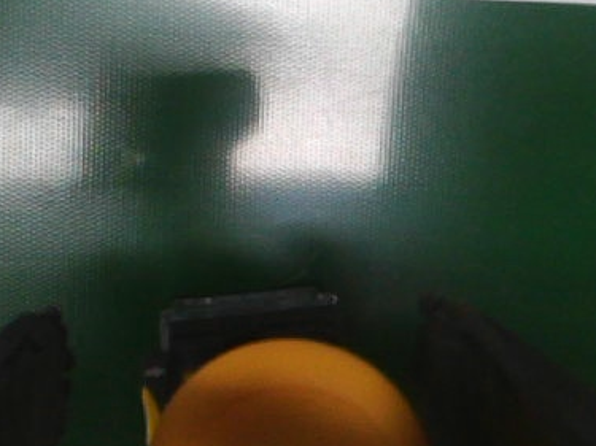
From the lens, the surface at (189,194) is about 17.3cm away.
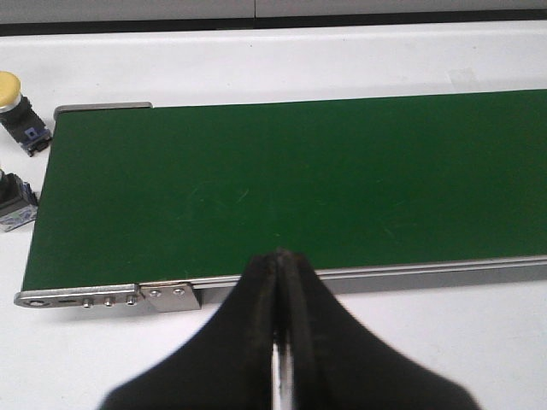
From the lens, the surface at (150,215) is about 30.5cm away.
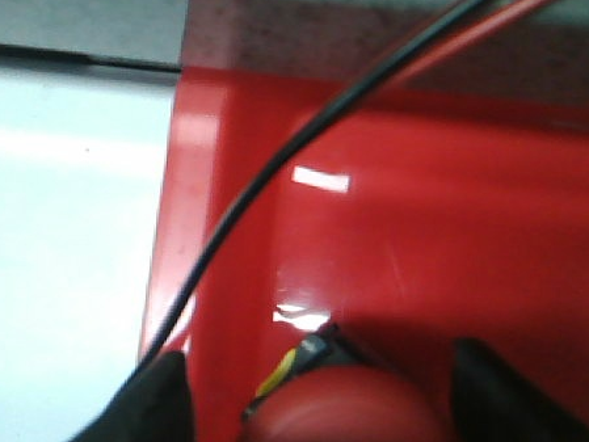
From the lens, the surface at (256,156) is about 15.7cm away.
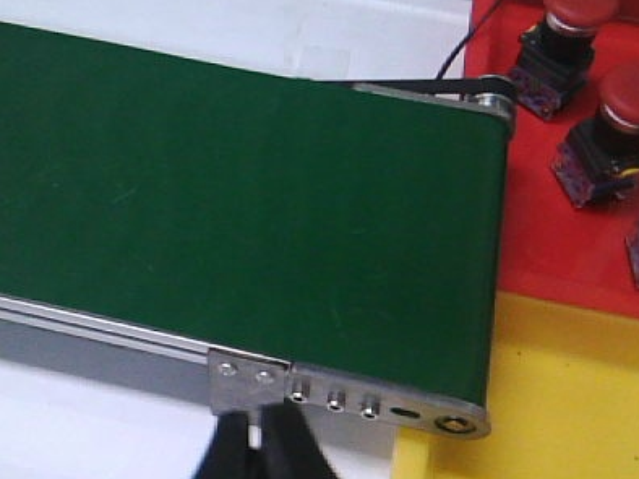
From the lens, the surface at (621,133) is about 40.8cm away.
